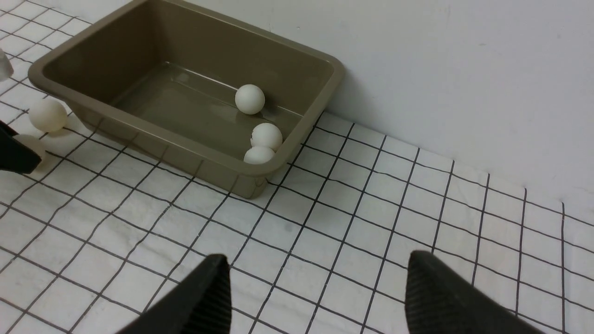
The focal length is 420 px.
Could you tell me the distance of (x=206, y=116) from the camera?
0.568 meters

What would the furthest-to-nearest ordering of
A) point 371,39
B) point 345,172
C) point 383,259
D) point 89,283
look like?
1. point 345,172
2. point 371,39
3. point 383,259
4. point 89,283

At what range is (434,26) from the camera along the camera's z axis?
458mm

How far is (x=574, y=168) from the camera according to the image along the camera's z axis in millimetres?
506

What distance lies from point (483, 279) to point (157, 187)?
0.377 m

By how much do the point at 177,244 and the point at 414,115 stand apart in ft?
1.090

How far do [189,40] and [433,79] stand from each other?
33.7 centimetres

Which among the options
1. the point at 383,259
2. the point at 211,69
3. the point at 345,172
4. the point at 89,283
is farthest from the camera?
the point at 211,69

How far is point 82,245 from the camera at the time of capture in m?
0.425

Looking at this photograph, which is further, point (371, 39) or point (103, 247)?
point (371, 39)

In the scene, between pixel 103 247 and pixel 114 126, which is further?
pixel 114 126

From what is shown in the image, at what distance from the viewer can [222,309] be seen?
106 mm

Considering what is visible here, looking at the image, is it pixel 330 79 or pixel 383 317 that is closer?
pixel 383 317

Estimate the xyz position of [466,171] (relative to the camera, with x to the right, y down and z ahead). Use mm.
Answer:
(213, -4, 560)

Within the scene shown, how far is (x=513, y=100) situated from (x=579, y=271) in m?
0.208

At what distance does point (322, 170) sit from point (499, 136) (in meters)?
0.220

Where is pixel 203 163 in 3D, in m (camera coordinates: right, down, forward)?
(-0.111, -0.012, 0.453)

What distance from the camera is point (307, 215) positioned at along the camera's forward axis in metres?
0.483

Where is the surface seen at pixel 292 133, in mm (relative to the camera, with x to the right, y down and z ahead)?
(-14, -43, 440)

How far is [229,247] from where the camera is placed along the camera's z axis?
444 mm

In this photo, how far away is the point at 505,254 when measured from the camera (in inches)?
18.94

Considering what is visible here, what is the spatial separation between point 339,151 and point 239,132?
13.4 centimetres

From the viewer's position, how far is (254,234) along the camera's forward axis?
1.505 feet
